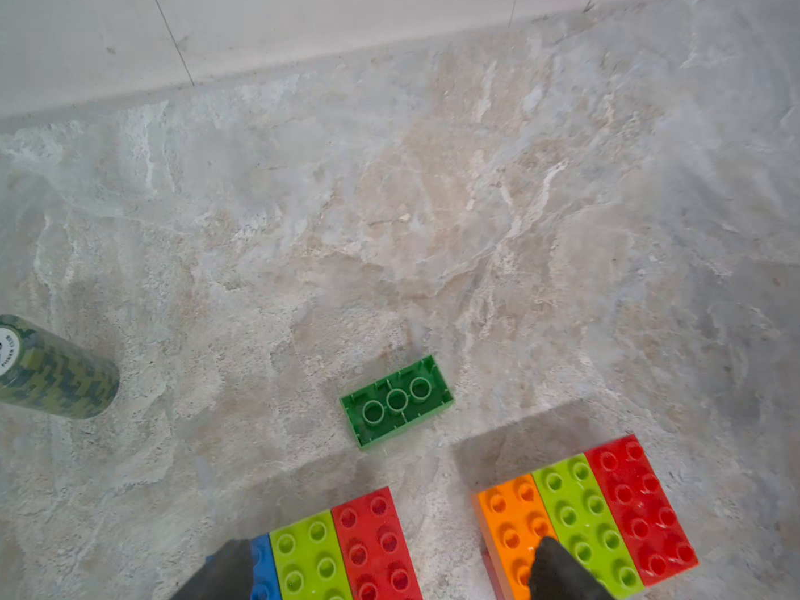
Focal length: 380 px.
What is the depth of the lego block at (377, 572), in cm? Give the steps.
Actual size ≈ 3.0 cm
Edge pixels: (348, 581), (411, 562)
Apparent size = √((411 - 348)² + (581 - 562)²) = 66 px
Distance = focal length · actual size / apparent size = 380 · 3.0 / 66 = 17.3 cm
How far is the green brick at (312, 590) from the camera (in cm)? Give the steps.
Actual size ≈ 3.1 cm
Edge pixels: (282, 598), (348, 583)
Apparent size = √((348 - 282)² + (598 - 583)²) = 68 px
Distance = focal length · actual size / apparent size = 380 · 3.1 / 68 = 17.3 cm
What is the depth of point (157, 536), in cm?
21.7
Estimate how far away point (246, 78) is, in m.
0.338
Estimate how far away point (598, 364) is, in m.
0.256
